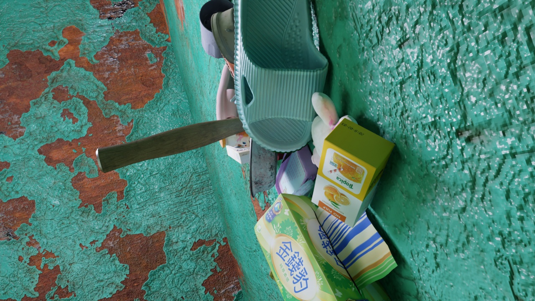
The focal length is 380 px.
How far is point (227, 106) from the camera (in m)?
0.85
